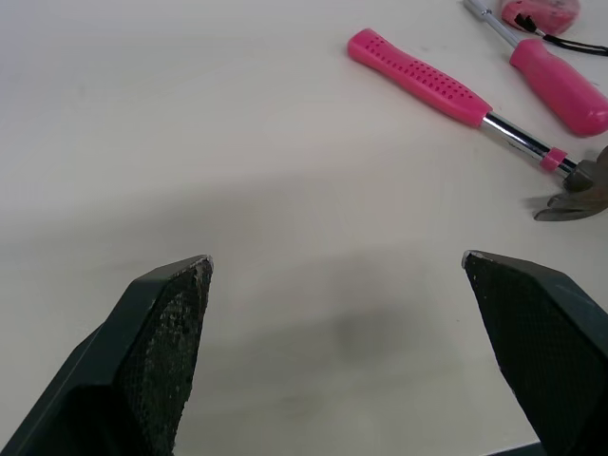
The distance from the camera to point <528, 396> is 7 centimeters.
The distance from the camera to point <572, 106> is 20 centimeters.
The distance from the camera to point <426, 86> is 19 centimeters.
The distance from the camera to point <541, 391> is 7 centimeters.
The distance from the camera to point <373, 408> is 11 centimeters.
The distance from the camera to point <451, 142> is 18 centimeters.
